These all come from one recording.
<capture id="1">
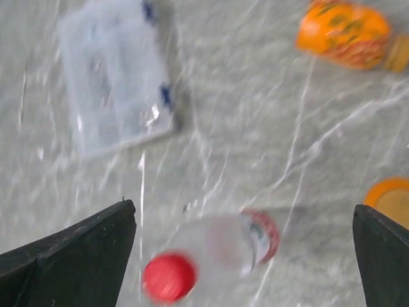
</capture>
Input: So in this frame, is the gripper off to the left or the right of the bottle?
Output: right
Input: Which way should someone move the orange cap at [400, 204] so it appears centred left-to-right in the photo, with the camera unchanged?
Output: left
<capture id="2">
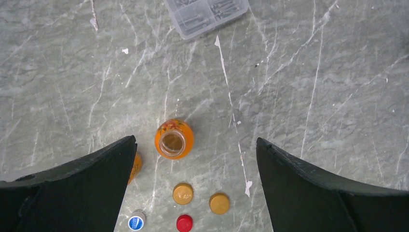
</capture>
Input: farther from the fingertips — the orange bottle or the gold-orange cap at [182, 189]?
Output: gold-orange cap
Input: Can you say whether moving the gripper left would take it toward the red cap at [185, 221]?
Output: yes
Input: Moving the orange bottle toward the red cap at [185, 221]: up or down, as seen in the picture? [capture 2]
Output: down
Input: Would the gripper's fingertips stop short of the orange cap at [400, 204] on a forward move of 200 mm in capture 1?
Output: no
